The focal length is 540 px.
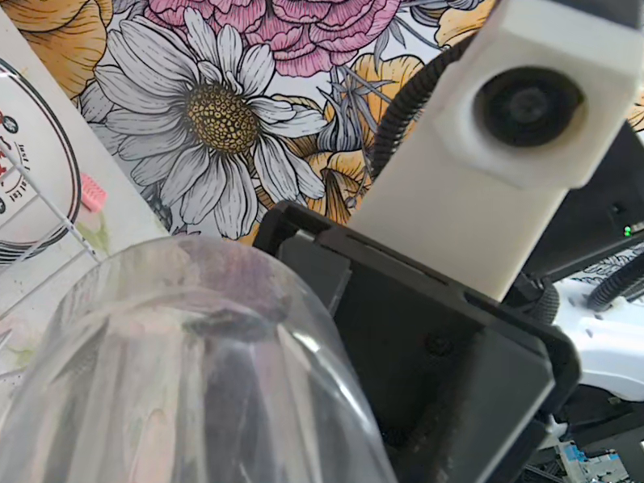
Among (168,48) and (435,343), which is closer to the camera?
(435,343)

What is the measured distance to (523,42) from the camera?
0.126m

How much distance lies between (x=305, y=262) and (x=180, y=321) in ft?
0.244

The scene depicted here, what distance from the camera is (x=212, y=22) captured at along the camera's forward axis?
66.3cm

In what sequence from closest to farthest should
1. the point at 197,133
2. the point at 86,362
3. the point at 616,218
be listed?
the point at 86,362, the point at 616,218, the point at 197,133

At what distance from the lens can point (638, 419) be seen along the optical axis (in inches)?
18.11

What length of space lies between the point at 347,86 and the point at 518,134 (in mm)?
578

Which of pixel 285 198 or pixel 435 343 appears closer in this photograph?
pixel 435 343

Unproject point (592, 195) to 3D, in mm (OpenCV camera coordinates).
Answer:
(93, -15, 227)

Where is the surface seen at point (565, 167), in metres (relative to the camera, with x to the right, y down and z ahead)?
(0.052, -0.015, 0.140)

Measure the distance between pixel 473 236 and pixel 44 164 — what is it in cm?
45.2

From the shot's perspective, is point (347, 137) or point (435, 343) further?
point (347, 137)

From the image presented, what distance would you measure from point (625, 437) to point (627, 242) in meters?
0.299

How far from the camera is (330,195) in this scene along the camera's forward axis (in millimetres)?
762

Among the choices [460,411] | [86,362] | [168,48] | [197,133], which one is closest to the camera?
[86,362]

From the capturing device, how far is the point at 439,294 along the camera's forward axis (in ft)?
0.559

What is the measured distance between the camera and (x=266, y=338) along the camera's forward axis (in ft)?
0.286

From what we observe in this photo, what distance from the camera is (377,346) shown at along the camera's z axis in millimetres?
172

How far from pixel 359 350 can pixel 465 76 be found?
0.080m

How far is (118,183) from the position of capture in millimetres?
652

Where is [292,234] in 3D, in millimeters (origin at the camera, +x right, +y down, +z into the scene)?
(-11, -2, 183)

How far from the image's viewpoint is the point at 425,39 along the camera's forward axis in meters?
0.673

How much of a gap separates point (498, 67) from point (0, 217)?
0.424 metres
